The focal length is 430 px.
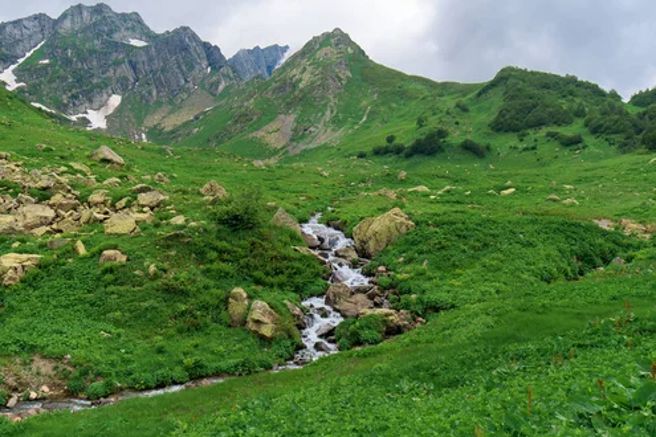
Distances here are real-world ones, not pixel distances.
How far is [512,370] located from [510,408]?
5748 mm

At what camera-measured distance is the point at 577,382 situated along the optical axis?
48.5ft

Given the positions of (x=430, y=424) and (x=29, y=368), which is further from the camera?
(x=29, y=368)

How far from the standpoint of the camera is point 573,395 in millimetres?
12881

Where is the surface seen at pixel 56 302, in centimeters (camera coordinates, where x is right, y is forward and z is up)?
(-1885, 2886, -584)

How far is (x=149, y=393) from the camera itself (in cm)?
2394

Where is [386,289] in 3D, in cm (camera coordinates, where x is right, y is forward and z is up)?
(503, 3825, -622)

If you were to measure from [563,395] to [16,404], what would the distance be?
25.4 meters

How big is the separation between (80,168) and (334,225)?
33.9 meters

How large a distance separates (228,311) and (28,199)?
25877 millimetres

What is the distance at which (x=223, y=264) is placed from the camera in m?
36.2

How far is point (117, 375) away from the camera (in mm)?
24397

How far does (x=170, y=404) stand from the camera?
21.4 meters

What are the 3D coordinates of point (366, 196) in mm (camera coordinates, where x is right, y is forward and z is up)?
(6021, 69815, 3466)

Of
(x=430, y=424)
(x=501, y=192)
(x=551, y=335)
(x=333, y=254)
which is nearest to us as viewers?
(x=430, y=424)

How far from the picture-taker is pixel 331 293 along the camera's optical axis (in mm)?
36535

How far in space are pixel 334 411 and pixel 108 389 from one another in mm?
14010

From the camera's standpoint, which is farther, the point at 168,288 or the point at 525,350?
the point at 168,288

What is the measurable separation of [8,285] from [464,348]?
3021cm

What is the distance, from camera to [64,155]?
202 ft

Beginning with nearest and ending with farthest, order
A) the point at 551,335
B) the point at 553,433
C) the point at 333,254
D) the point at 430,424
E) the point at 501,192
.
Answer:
1. the point at 553,433
2. the point at 430,424
3. the point at 551,335
4. the point at 333,254
5. the point at 501,192

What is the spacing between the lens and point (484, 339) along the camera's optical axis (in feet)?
78.0
